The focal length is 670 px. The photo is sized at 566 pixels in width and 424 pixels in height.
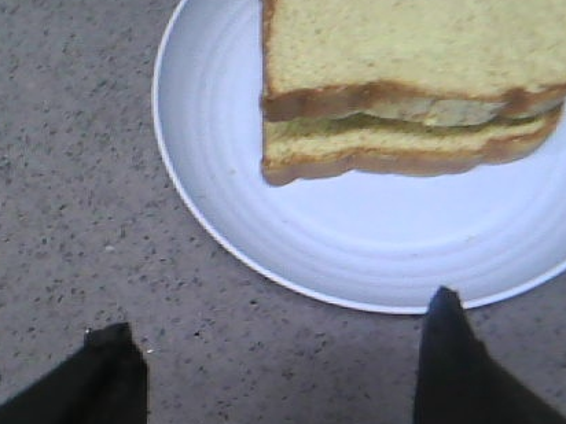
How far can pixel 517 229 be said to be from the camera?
299 mm

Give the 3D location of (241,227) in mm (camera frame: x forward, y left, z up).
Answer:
(299, 19, -7)

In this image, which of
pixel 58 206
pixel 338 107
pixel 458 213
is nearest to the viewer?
pixel 338 107

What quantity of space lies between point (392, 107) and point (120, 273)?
0.14 meters

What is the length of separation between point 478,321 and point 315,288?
0.250 feet

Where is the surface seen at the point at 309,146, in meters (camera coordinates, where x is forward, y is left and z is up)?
(0.306, -0.012, 0.030)

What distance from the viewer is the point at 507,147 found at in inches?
11.80

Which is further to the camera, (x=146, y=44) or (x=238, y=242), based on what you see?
(x=146, y=44)

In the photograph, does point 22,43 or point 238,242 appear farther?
point 22,43

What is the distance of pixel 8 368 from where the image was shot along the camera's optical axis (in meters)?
0.30

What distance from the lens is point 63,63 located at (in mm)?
365

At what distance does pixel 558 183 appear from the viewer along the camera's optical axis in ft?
1.01

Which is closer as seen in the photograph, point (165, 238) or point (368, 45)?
point (368, 45)

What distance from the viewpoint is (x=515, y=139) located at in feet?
0.98

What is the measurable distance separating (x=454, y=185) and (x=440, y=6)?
0.265 feet

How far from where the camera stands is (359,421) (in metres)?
0.28

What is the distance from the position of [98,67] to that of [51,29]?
3.9cm

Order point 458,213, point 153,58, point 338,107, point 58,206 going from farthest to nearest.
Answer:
point 153,58 → point 58,206 → point 458,213 → point 338,107

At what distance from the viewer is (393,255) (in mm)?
302

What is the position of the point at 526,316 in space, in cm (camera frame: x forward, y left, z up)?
(29.0, -10.6, -4.5)

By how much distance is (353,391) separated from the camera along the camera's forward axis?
28.3 cm

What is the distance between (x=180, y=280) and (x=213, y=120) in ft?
0.26

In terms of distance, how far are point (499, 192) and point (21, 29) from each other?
0.882 feet
